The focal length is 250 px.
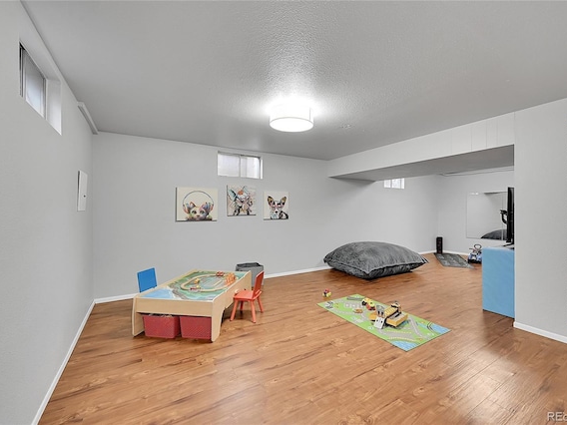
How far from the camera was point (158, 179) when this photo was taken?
437 cm

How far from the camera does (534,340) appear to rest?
2.64 metres

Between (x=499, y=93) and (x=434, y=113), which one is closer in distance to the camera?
(x=499, y=93)

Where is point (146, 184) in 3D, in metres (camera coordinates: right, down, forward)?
(-2.27, -0.47, 4.29)

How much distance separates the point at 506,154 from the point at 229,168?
14.7ft

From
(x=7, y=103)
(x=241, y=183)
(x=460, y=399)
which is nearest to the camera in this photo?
(x=7, y=103)

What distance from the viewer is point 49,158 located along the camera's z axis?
2.01 meters

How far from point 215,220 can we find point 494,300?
4.56 m

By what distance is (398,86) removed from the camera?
240 cm

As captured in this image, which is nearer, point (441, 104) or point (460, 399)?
point (460, 399)

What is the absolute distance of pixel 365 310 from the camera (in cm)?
350

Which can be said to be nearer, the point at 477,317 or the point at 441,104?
the point at 441,104

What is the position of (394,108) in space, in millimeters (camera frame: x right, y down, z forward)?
(1302, -1216, 2914)

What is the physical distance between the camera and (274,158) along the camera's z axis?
17.7ft

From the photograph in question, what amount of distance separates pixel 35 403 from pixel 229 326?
1694mm

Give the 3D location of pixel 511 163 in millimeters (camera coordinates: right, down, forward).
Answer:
(3879, -838, 4169)

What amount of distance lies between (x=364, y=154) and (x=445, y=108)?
7.06 feet

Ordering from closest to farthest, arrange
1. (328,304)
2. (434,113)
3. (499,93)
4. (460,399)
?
(460,399)
(499,93)
(434,113)
(328,304)

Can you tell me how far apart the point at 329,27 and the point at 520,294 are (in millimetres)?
3555

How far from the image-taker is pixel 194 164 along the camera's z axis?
4633 mm

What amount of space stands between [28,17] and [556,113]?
463 centimetres

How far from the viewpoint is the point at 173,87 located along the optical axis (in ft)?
8.26

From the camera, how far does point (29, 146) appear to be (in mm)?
1659
